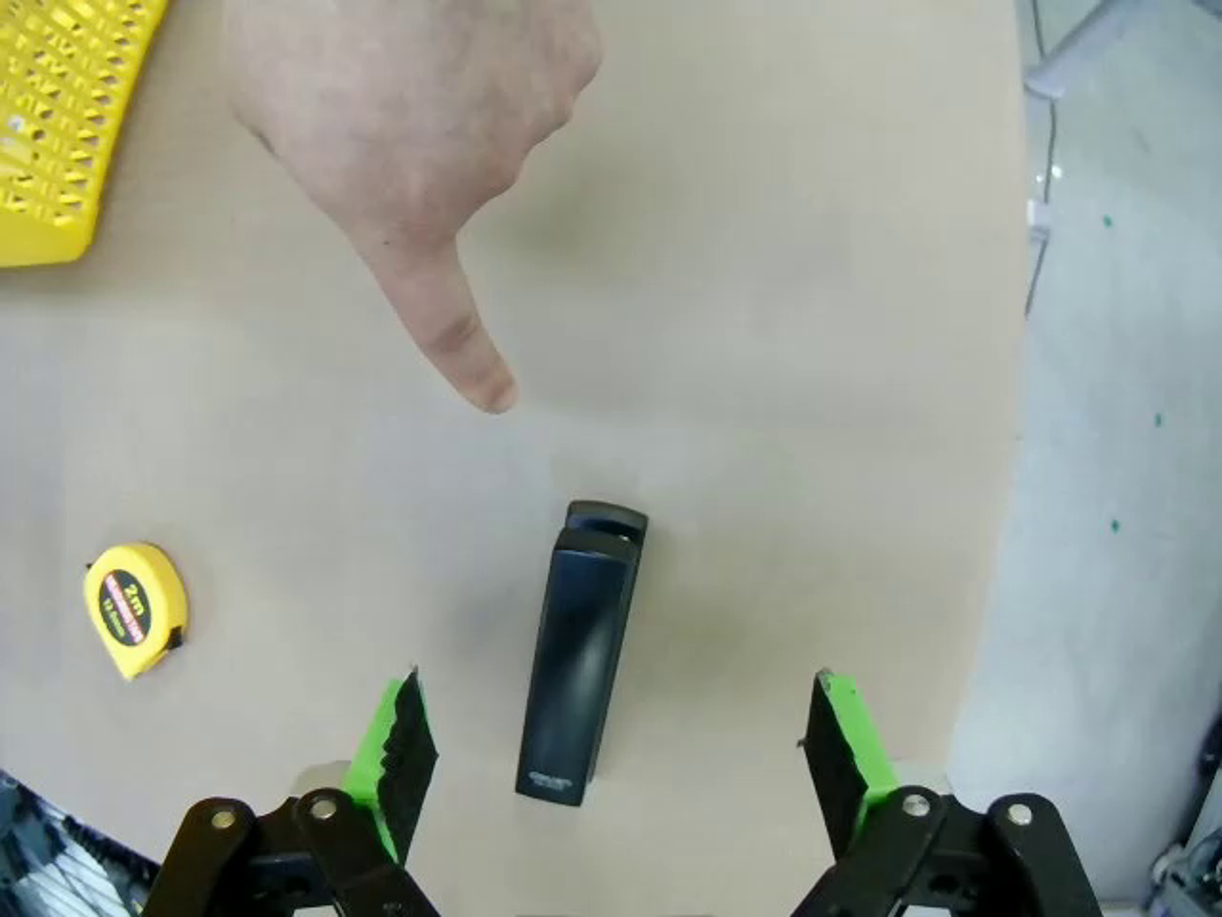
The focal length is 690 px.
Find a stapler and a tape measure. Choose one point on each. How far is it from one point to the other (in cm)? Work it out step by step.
Stapler: pixel (577, 652), depth ~ 23.5 cm
Tape measure: pixel (134, 608), depth ~ 28.0 cm
Difference in the image plane ~ 22.2 cm
Depth difference = 28.0 - 23.5 = 4.5 cm
Straight-line distance = sqrt(difference in the image plane**2 + depth difference**2) = sqrt(22.2**2 + 4.5**2) = 22.7 cm
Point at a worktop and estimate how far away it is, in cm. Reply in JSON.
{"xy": [802, 287], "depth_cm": 27.0}
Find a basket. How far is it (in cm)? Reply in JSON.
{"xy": [67, 115], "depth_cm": 23.3}
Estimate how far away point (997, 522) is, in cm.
26.9
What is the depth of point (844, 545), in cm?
27.4
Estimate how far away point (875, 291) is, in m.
0.27
